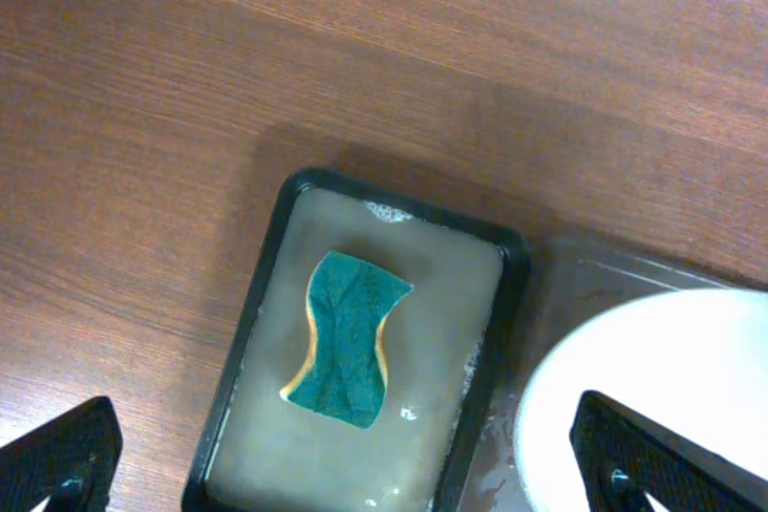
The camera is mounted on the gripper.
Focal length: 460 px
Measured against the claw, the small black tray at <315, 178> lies left.
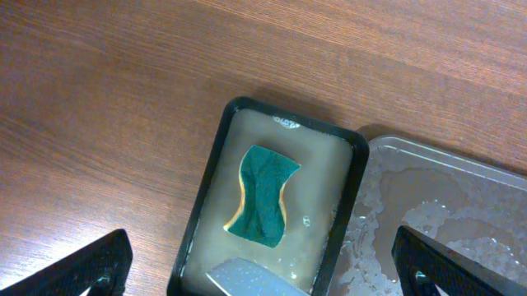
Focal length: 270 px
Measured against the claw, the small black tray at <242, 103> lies left.
